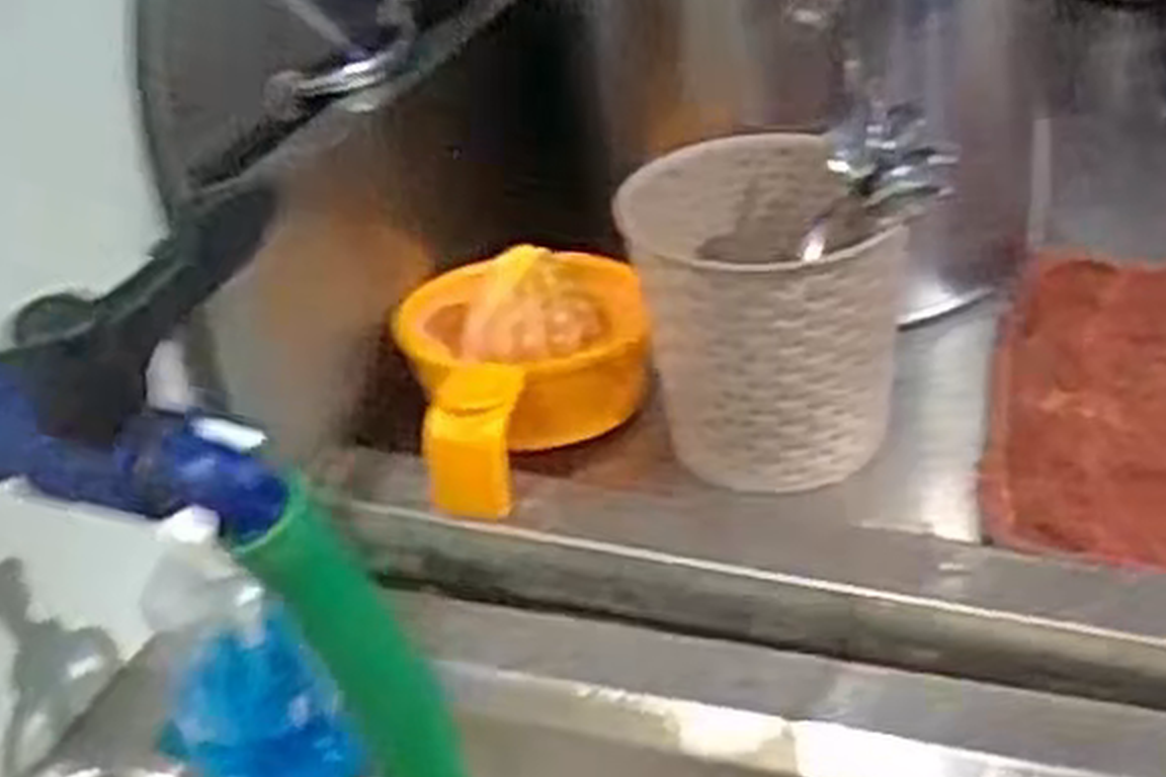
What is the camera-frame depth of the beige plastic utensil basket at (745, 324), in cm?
70.6
